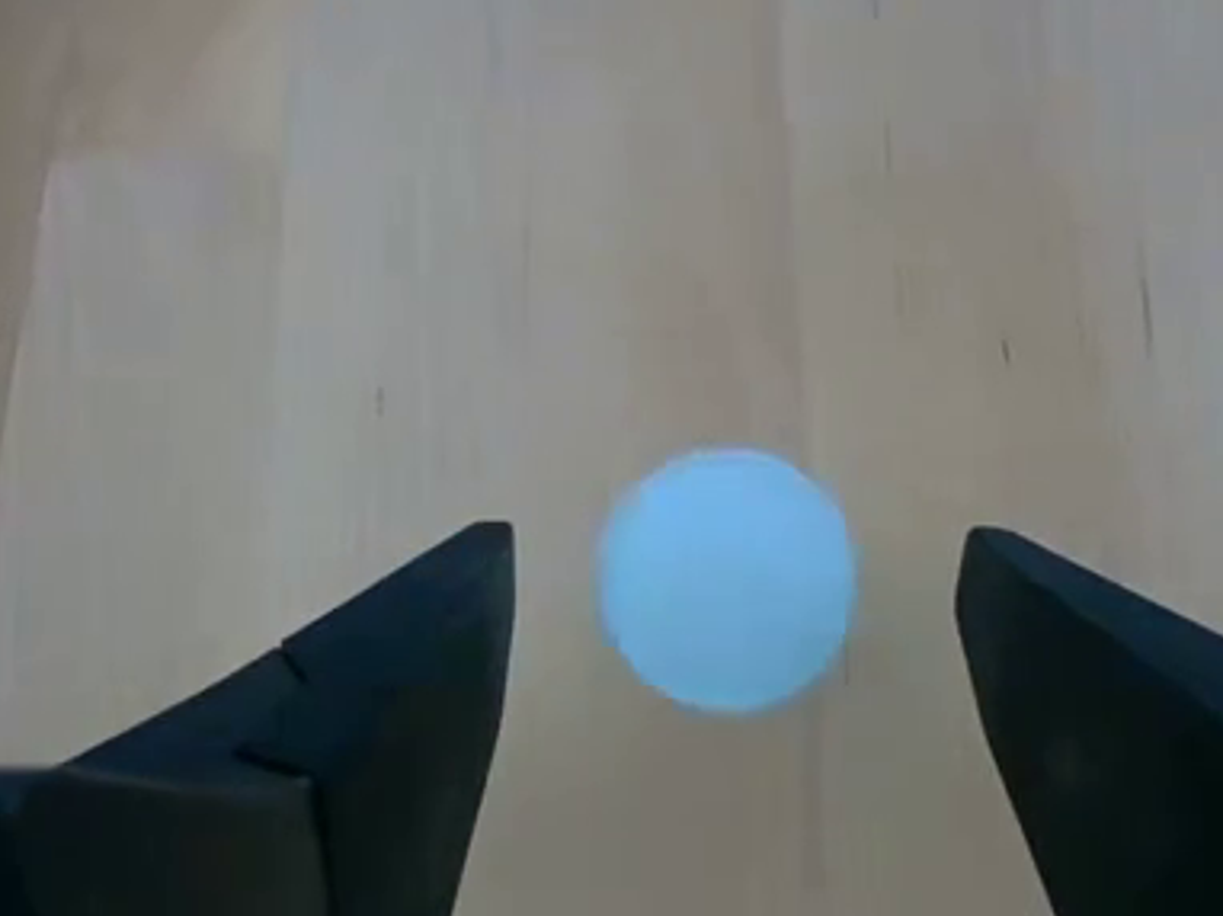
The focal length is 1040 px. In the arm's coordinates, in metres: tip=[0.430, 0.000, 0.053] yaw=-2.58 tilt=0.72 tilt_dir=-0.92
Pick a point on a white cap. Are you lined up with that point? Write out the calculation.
White cap: at (721, 581)
Spot straight below the gripper: (745, 581)
Gap right in the image ≈ -0.002 m
Gap up in the image ≈ -0.001 m
Image right, in the arm's axes = (cos(yaw), sin(yaw)) = (cos(-2.58), sin(-2.58)) = (-0.846, -0.533)
Image up, in the arm's axes = (-sin(yaw), cos(yaw)) = (0.533, -0.846)
Move = gap right × image right + gap up × image up = -0.002 × (-0.846, -0.533) + (-0.001) × (0.533, -0.846) = (0.001, 0.002) m
New position = tip + move = (0.430, 0.000) + (0.001, 0.002) = (0.431, 0.002) m
Distance to move = √(0.001² + 0.002²) = 0.002 m
Lined up (within 0.02 m)? 0.002 < 0.02, so yes
